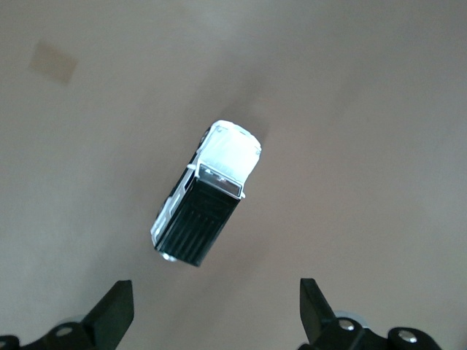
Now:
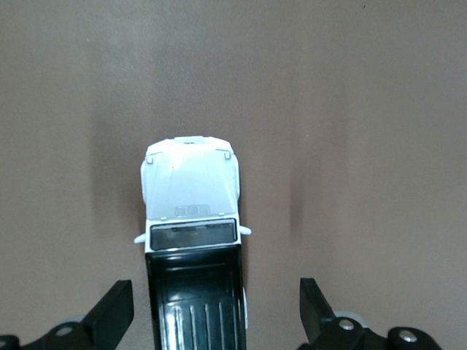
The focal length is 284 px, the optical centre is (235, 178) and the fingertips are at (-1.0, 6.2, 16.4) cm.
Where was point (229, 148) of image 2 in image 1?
[260, 148]
